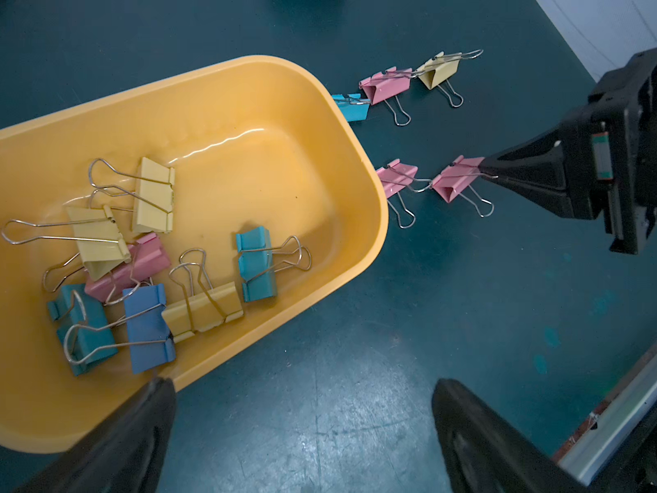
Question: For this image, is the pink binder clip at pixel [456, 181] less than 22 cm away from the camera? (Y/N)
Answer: N

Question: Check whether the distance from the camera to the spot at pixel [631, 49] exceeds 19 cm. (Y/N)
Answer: Y

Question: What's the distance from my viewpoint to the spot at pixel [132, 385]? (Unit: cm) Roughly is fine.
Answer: about 17 cm

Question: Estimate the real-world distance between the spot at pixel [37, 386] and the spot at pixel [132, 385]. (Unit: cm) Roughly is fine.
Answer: about 5 cm

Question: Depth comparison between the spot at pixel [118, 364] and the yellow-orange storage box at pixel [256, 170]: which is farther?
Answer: the yellow-orange storage box at pixel [256, 170]

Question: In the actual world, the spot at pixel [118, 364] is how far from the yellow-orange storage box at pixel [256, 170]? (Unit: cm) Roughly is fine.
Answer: about 17 cm

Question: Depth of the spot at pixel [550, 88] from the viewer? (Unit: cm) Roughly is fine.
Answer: about 38 cm

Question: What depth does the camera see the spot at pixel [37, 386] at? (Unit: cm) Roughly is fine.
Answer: about 14 cm

